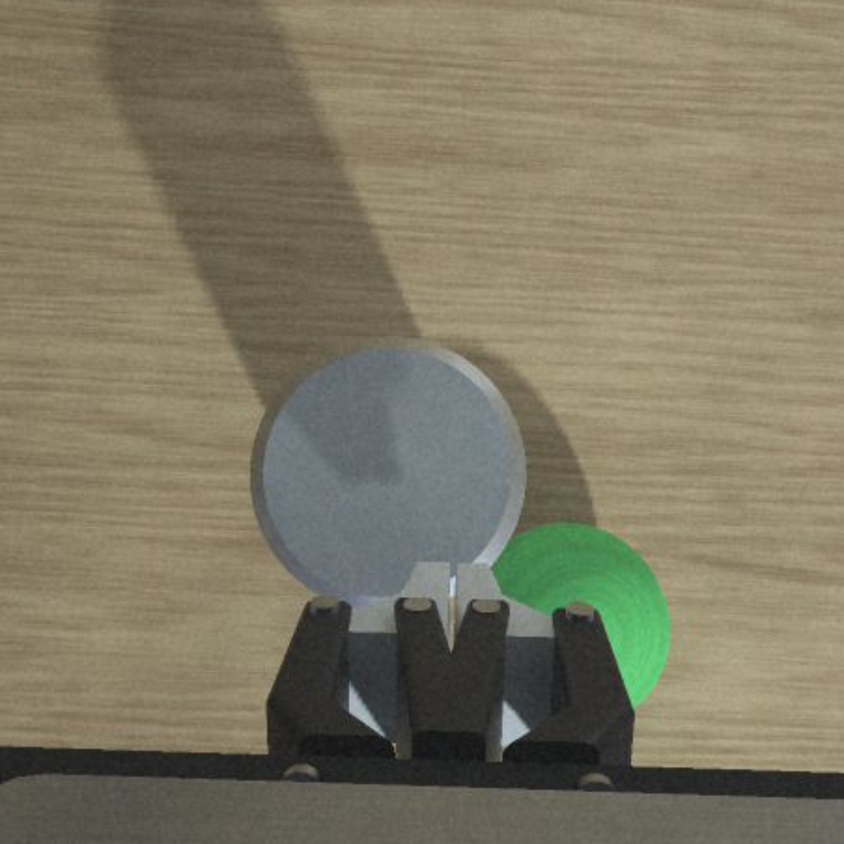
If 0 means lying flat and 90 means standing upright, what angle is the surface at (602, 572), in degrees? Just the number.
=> 36
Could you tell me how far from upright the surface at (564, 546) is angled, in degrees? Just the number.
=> 36
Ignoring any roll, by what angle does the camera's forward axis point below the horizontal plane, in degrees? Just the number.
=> 82
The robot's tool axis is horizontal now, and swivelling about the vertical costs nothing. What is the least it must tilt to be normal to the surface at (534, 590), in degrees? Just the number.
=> 53
